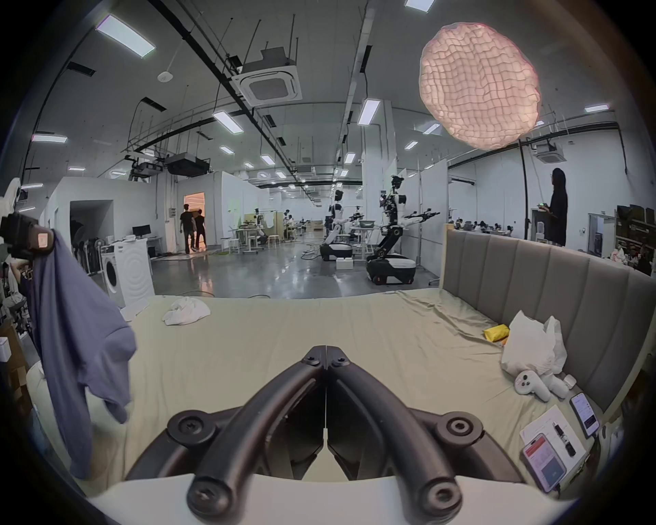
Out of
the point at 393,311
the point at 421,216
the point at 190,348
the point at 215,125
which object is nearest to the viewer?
the point at 190,348

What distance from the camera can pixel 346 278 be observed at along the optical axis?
302.7cm

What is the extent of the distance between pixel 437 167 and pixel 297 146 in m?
6.231

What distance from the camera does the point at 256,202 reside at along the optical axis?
23.003ft

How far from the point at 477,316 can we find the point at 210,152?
326.49 inches

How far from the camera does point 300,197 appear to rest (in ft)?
22.725

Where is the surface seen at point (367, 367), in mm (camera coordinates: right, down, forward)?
(109, 293, 487)

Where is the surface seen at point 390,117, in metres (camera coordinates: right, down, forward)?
(2.040, -4.762, 4.957)

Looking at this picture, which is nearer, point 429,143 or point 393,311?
point 393,311

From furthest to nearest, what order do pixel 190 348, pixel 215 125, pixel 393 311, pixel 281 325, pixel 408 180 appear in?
pixel 215 125, pixel 408 180, pixel 393 311, pixel 281 325, pixel 190 348

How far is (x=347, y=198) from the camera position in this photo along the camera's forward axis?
6.964m

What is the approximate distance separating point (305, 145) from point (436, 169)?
607.5cm

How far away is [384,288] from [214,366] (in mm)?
2310

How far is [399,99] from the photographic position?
4.386 m

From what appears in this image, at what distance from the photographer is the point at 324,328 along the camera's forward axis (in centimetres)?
70.8

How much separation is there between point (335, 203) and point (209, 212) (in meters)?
4.997

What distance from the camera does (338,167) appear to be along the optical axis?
690.2 cm

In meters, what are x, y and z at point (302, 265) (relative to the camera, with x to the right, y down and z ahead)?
(-0.521, 0.050, 3.907)

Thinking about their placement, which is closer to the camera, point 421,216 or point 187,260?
point 421,216

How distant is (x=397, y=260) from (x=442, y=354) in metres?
2.175

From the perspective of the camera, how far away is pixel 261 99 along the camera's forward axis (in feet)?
8.349

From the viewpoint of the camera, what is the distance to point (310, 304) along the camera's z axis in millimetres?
930

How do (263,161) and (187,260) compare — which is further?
(263,161)
